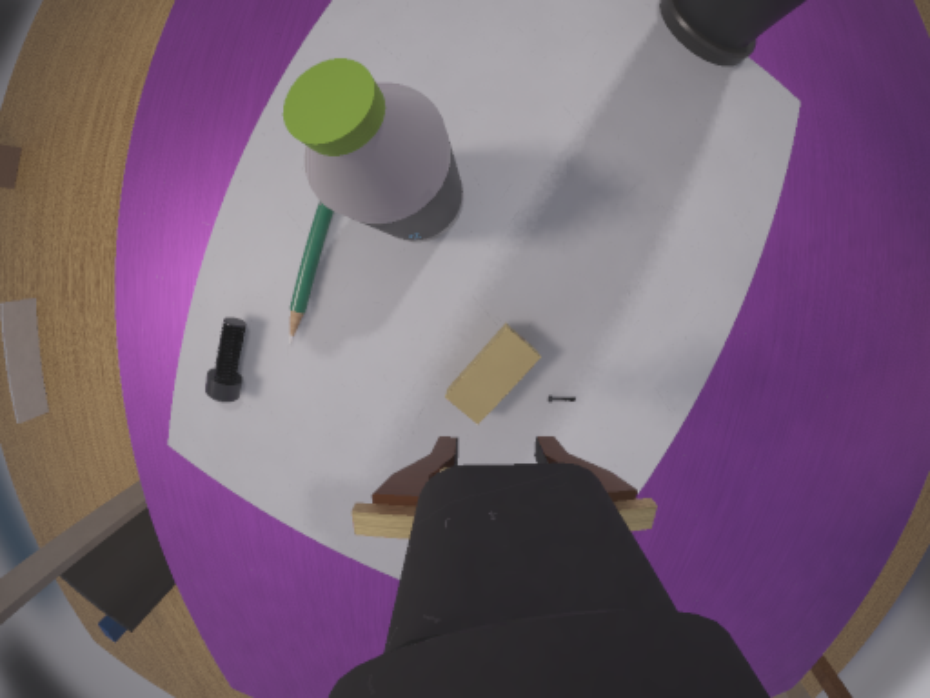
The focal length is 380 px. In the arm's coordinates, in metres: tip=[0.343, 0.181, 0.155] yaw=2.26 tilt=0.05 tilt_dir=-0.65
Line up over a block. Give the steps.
Block: at (493, 373)
Where the gripper would land: (493, 385)
Error right in the picture ≈ -0.001 m
Error up in the picture ≈ 0.007 m
Picture right, in the arm's axes = (cos(yaw), sin(yaw)) = (cos(2.26), sin(2.26)) = (-0.636, 0.772)
Picture up, in the arm's axes = (-sin(yaw), cos(yaw)) = (-0.772, -0.636)
Move = error right · picture right + error up · picture up = -0.001 · (-0.636, 0.772) + 0.007 · (-0.772, -0.636) = (-0.005, -0.005) m
Goal = tip + move = (0.343, 0.181) + (-0.005, -0.005) = (0.338, 0.176) m
Length of the move = √((-0.005)² + (-0.005)²) = 0.007 m
Already lined up (within 0.02 m)? 0.007 < 0.02, so yes
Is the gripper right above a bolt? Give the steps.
Bolt: at (227, 360)
Where the gripper would land: (493, 385)
Error right in the picture ≈ -0.200 m
Error up in the picture ≈ 0.009 m
Picture right, in the arm's axes = (cos(yaw), sin(yaw)) = (cos(2.26), sin(2.26)) = (-0.636, 0.772)
Picture up, in the arm's axes = (-sin(yaw), cos(yaw)) = (-0.772, -0.636)
Move = error right · picture right + error up · picture up = -0.200 · (-0.636, 0.772) + 0.009 · (-0.772, -0.636) = (0.120, -0.160) m
Goal = tip + move = (0.343, 0.181) + (0.120, -0.160) = (0.463, 0.021) m
Length of the move = √(0.120² + (-0.160)²) = 0.200 m
Lined up (within 0.02 m)? 0.200 ≥ 0.02, so no
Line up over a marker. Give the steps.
Marker: at (309, 266)
Where the gripper would land: (493, 385)
Error right in the picture ≈ -0.128 m
Error up in the picture ≈ 0.077 m
Picture right, in the arm's axes = (cos(yaw), sin(yaw)) = (cos(2.26), sin(2.26)) = (-0.636, 0.772)
Picture up, in the arm's axes = (-sin(yaw), cos(yaw)) = (-0.772, -0.636)
Move = error right · picture right + error up · picture up = -0.128 · (-0.636, 0.772) + 0.077 · (-0.772, -0.636) = (0.022, -0.148) m
Goal = tip + move = (0.343, 0.181) + (0.022, -0.148) = (0.365, 0.033) m
Length of the move = √(0.022² + (-0.148)²) = 0.150 m
Already lined up (within 0.02 m)? 0.150 ≥ 0.02, so no
